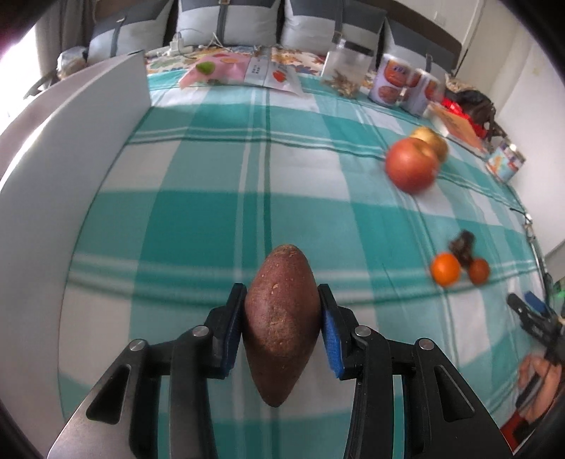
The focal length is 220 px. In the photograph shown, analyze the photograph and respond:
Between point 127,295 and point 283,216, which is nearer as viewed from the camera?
point 127,295

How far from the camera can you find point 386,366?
5.5 cm

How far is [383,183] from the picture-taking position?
8.87 inches

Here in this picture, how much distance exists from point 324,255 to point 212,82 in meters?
0.342

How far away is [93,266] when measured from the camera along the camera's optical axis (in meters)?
0.129

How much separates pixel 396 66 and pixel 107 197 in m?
0.510

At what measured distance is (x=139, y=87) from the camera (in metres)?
0.200

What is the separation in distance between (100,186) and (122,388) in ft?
0.689

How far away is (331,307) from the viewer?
93 millimetres

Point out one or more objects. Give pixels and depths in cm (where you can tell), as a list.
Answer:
- brown sweet potato (283,324): 8.6 cm
- white board (70,148)

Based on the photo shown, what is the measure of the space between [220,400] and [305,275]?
9.8 cm

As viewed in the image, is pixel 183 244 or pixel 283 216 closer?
pixel 183 244

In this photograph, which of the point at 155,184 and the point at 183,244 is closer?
the point at 183,244

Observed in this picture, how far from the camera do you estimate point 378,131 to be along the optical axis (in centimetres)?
29.6

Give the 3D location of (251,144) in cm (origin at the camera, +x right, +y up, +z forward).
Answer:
(-3.1, 9.7, 22.4)

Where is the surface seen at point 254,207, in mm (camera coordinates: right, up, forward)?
(-22, 22, 181)

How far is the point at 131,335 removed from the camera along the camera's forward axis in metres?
0.113

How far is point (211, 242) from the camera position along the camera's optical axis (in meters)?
0.159
